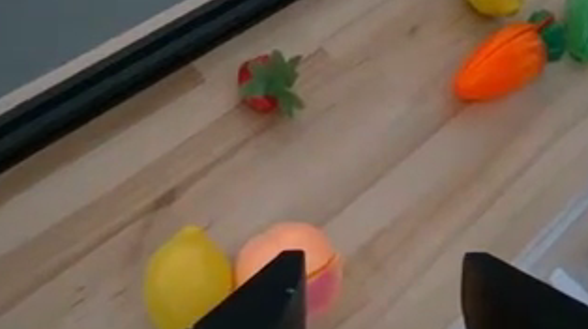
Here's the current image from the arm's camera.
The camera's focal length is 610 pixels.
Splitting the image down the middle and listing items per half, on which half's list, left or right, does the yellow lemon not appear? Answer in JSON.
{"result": "right"}

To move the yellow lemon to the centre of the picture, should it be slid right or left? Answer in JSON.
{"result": "right"}

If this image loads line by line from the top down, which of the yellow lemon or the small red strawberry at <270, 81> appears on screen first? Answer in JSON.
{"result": "the small red strawberry"}

